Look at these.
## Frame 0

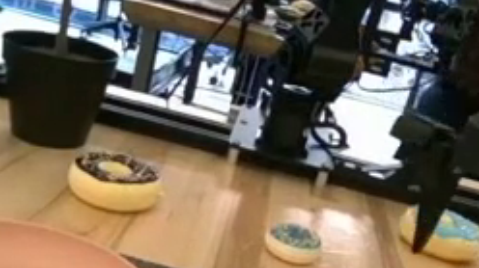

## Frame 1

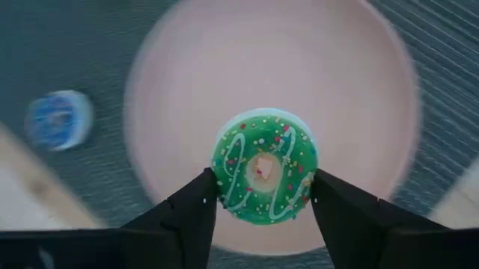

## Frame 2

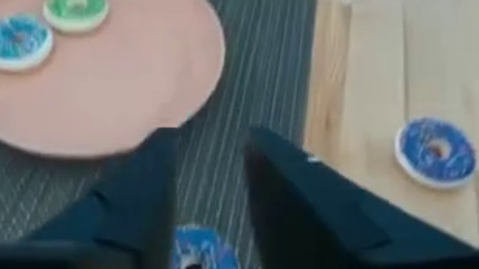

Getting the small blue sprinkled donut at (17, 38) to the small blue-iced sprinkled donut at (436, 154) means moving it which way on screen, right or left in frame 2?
Right

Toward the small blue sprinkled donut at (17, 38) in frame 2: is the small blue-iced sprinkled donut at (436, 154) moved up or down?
Up

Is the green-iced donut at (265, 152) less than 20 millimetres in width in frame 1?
No

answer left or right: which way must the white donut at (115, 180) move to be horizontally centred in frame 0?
Right

